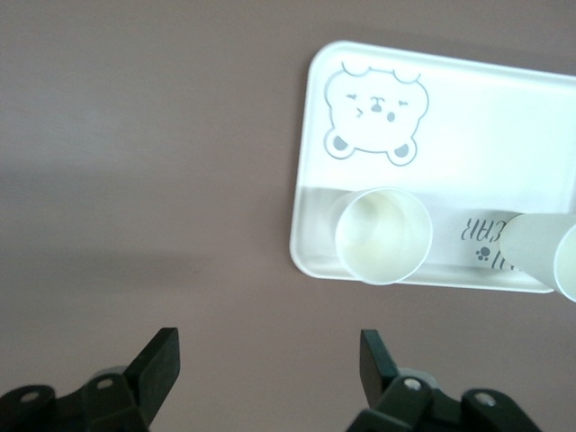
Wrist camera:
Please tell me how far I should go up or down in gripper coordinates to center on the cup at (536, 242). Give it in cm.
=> 2.9 cm up
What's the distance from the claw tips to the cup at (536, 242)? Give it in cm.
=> about 27.7 cm
